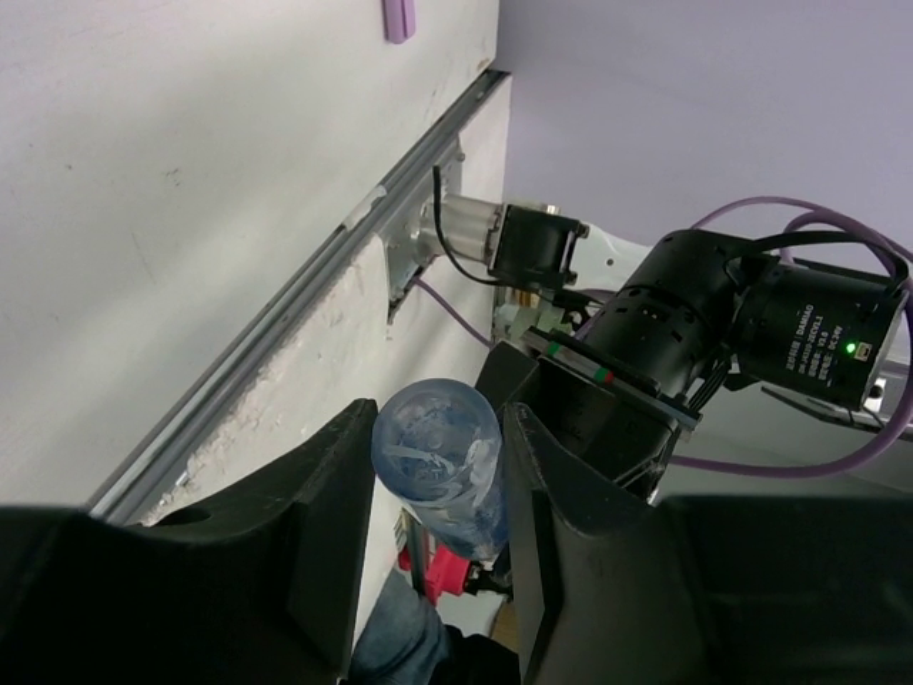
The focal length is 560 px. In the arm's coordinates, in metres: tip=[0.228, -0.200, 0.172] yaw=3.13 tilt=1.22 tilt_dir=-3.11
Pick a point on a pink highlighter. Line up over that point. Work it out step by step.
Pink highlighter: at (397, 27)
Spot straight below the gripper: (438, 411)
Gap right in the picture ~ 0.333 m (measured in the arm's xy plane; from this camera angle, the point appears left of the landing spot)
Gap up in the picture ~ -0.025 m (measured in the arm's xy plane; from this camera angle, the point appears above the landing spot)
Picture right, in the arm's axes = (cos(yaw), sin(yaw)) = (cos(3.13), sin(3.13)) = (-1.000, 0.012)
Picture up, in the arm's axes = (-sin(yaw), cos(yaw)) = (-0.012, -1.000)
Move = gap right * picture right + gap up * picture up = 0.333 * (-1.000, 0.012) + (-0.025) * (-0.012, -1.000) = (-0.333, 0.029) m
New position = tip + move = (0.228, -0.200) + (-0.333, 0.029) = (-0.105, -0.171) m
Length of the move = sqrt((-0.333)**2 + 0.029**2) = 0.334 m
Lined up before the move (within 0.02 m)? 0.334 >= 0.02, so no
